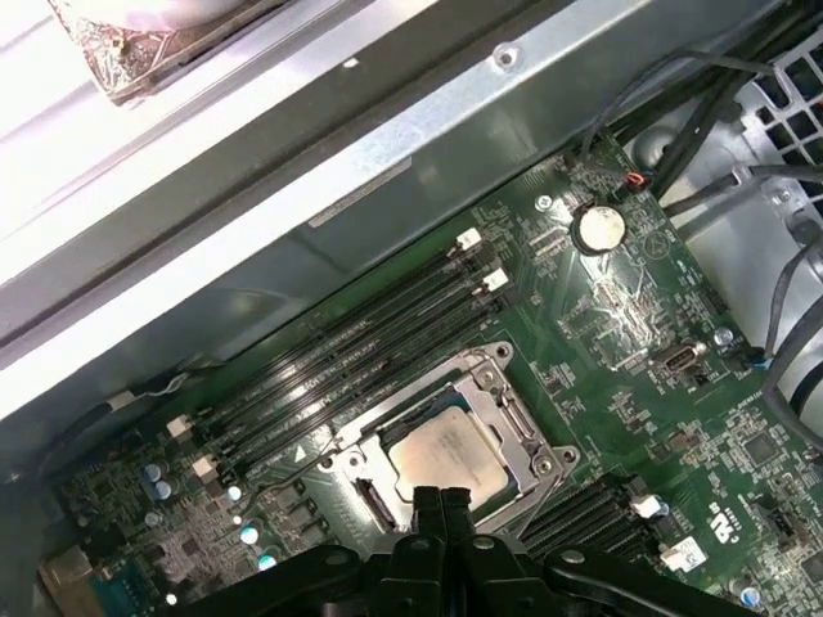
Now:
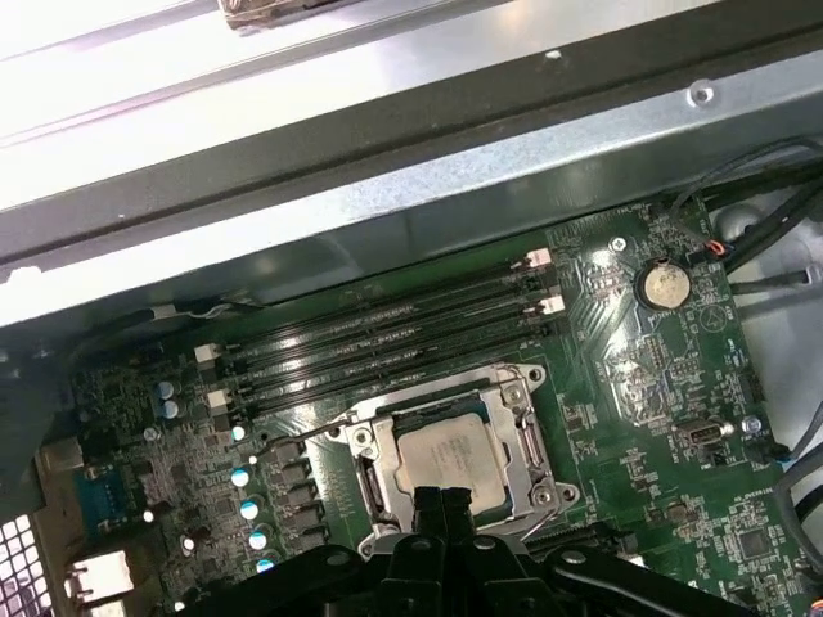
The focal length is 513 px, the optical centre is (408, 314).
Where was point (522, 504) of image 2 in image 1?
[527, 478]
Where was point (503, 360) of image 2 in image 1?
[467, 346]
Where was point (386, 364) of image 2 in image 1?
[357, 383]
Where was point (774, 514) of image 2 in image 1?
[770, 415]
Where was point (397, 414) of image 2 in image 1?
[382, 428]
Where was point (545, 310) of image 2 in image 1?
[490, 287]
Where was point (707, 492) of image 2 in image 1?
[701, 414]
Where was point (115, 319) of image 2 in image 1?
[72, 423]
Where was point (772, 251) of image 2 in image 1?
[696, 163]
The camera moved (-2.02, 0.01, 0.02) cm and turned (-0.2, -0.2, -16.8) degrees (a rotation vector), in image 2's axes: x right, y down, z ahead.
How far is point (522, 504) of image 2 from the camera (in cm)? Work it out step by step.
Same point in image 1: (527, 478)
Lens distortion: small
Corrected for the turn = (527, 478) rotated by (0.2, 0.2, 16.8) degrees = (477, 504)
Parallax in x = 477 - 522 = -45 px
Pixels from centre = 477 - 408 = 69 px
Depth = (focal length * move right - pixels from centre * move ahead) / parallax = (513 * (-2.02) - 69 * 0.02) / (-45) = (-1036.26 - 1.38) / (-45) = -1037.64 / (-45) = 23.1 cm
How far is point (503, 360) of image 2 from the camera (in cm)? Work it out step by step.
Same point in image 1: (467, 346)
Lens distortion: small
Corrected for the turn = (467, 346) rotated by (0.2, 0.2, 16.8) degrees = (457, 360)
Parallax in x = 457 - 503 = -46 px
Pixels from centre = 457 - 408 = 49 px
Depth = (focal length * move right - pixels from centre * move ahead) / parallax = (513 * (-2.02) - 49 * 0.02) / (-46) = (-1036.26 - 0.98) / (-46) = -1037.24 / (-46) = 22.5 cm
